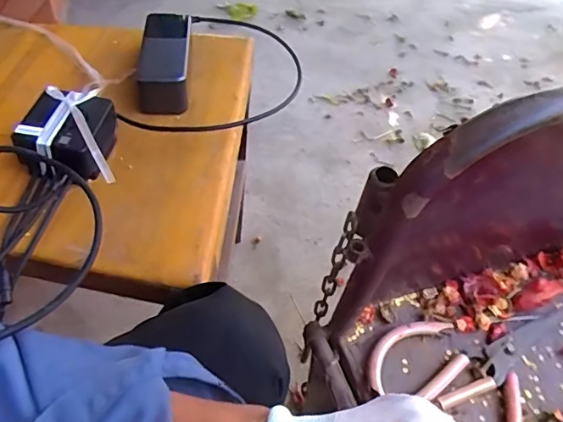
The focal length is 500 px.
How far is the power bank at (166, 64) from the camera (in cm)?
58.4
